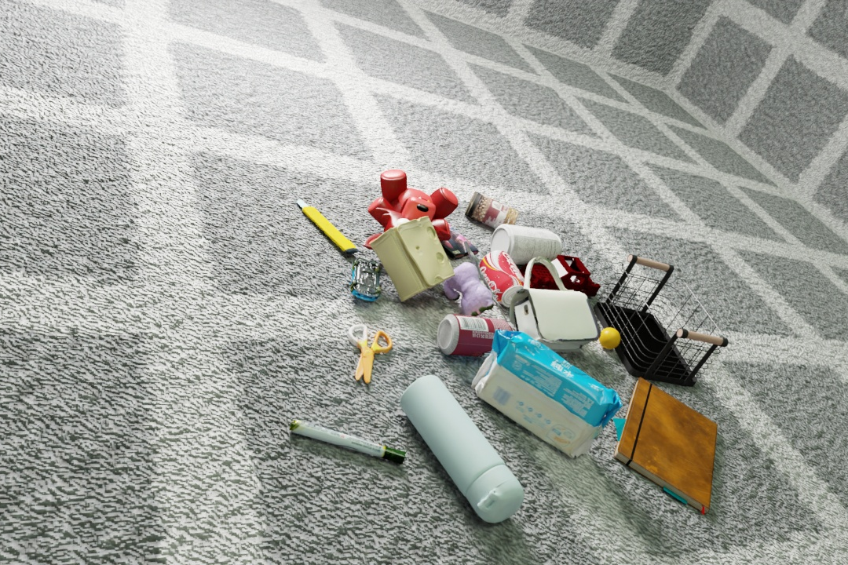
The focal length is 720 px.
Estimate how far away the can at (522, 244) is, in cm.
146.3
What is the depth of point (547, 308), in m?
1.245
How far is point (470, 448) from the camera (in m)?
0.896
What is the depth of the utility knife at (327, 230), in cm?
126.4
